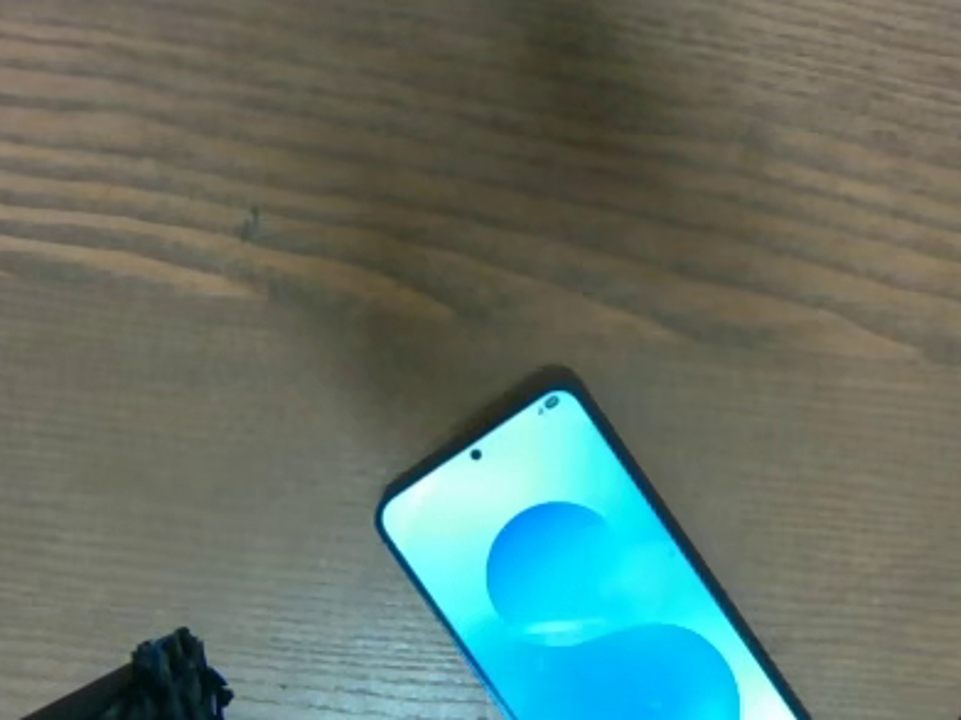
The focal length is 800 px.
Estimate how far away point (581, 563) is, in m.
0.247
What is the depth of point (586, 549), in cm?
24.7
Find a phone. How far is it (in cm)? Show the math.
Pixel: (541, 546)
Edges: (503, 711), (707, 572)
Size in pixels = √((707 - 503)² + (711 - 572)²) = 247 px
Physical size ≈ 7.5 cm
Distance from the camera = focal length · physical size / size in pixels = 800 · 7.5 / 247 = 24.3 cm
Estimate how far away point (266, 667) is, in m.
0.243
